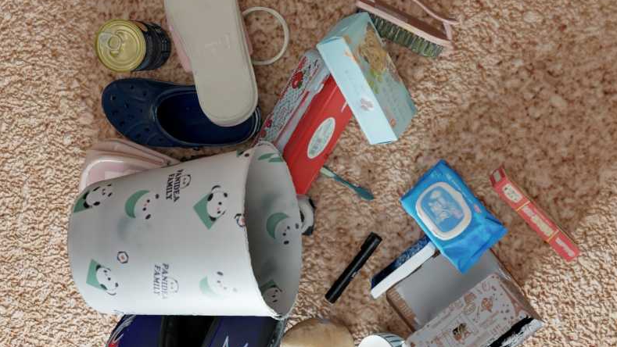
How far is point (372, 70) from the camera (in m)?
0.977
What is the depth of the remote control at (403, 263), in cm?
109.2
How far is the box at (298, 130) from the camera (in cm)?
106.5
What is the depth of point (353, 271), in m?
1.110
